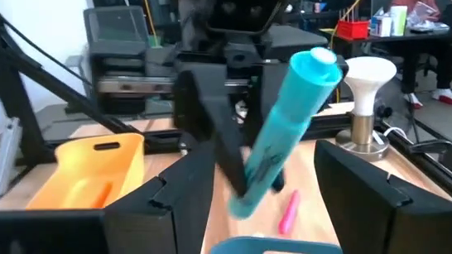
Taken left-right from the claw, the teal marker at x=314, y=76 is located 1.3 cm to the right.
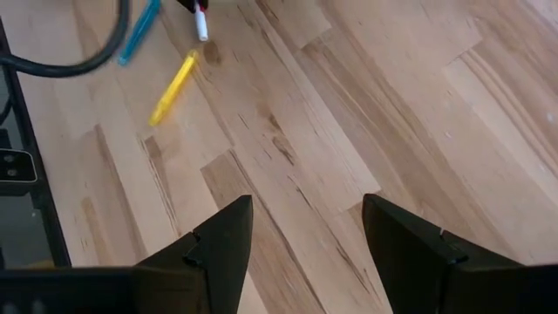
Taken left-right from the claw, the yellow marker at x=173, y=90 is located 12.5 cm to the left.
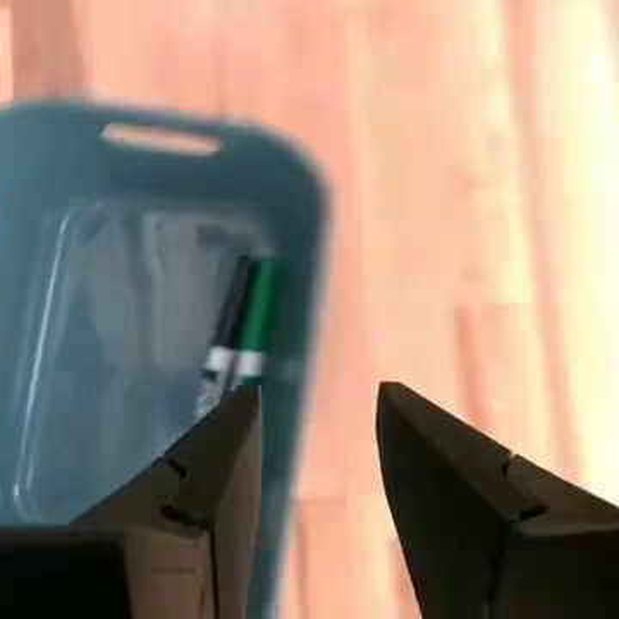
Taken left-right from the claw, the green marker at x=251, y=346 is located 2.1 cm to the left.
